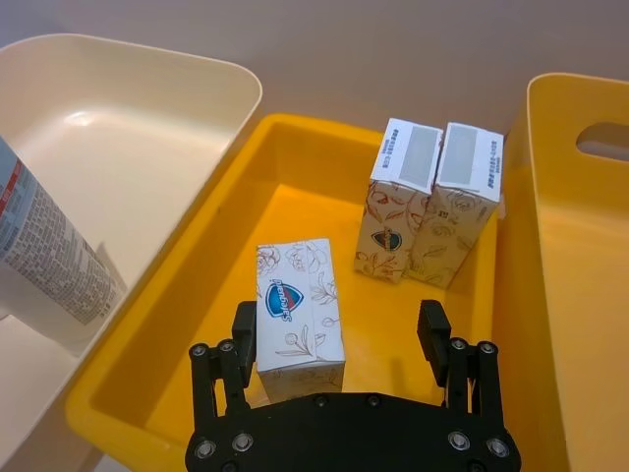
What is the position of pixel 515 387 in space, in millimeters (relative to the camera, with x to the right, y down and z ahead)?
(86, 66, 166)

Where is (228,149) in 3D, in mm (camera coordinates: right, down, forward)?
(-60, -59, 265)

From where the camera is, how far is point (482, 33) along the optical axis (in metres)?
0.267

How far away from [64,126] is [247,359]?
37.9 cm

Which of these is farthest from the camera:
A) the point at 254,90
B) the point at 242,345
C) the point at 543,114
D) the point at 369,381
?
the point at 254,90

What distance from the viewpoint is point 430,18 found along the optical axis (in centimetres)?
26.8

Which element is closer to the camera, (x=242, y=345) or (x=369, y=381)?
(x=242, y=345)

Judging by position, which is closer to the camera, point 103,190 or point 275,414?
point 275,414

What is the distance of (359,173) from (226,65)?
0.151 m

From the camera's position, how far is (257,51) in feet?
1.068

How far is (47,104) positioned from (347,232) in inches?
13.00

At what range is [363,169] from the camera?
0.306 m

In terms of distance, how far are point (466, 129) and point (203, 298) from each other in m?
0.202

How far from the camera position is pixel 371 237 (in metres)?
0.256

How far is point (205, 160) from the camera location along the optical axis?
1.221 ft

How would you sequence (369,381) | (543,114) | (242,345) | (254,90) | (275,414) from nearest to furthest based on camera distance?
(275,414) < (242,345) < (369,381) < (543,114) < (254,90)

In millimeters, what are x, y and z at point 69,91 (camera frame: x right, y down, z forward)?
(-253, -147, 391)

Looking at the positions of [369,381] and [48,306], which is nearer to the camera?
[48,306]

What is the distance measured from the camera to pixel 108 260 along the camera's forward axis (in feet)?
0.982

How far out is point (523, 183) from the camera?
212 mm

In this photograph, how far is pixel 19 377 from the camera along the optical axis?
24.5 cm

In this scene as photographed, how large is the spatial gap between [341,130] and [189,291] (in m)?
0.161

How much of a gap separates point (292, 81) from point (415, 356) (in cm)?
24.6
